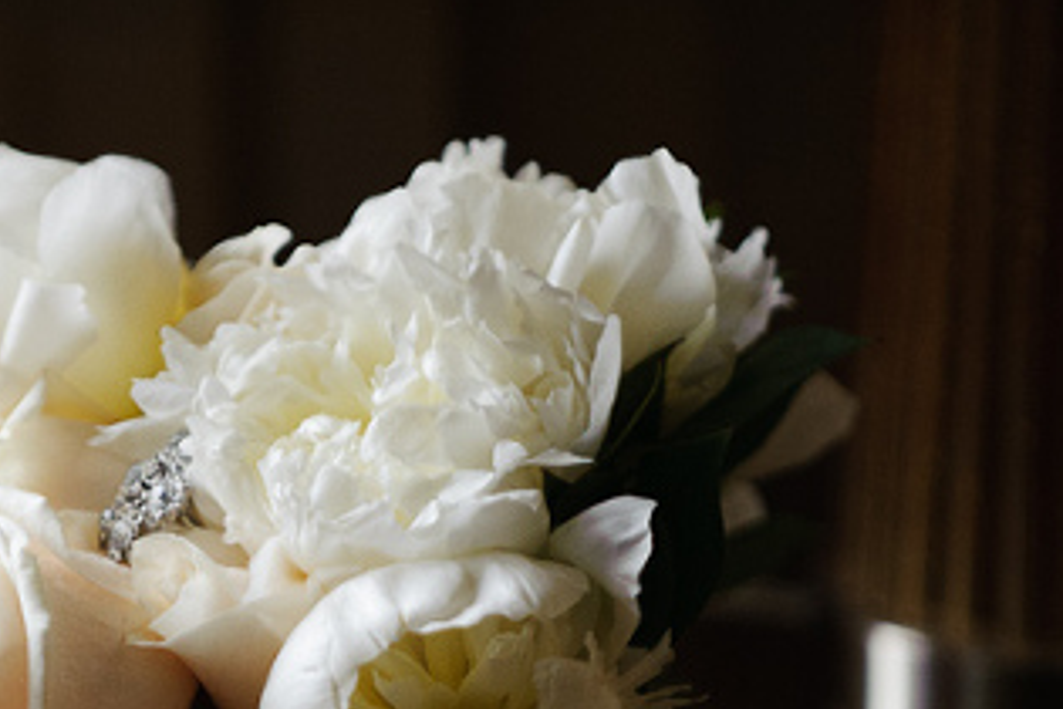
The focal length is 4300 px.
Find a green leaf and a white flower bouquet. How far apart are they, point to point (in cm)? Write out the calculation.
Green leaf: at (683, 531), depth ≈ 74.7 cm
White flower bouquet: at (349, 697), depth ≈ 68.6 cm
Gap in the image plane ≈ 6.5 cm
Depth gap = 74.7 - 68.6 = 6.1 cm
Total distance = sqrt(gap in the image plane^2 + depth gap^2) = sqrt(6.5^2 + 6.1^2) = 8.9 cm
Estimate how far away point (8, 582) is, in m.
0.704
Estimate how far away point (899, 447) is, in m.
1.042
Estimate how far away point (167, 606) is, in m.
0.723
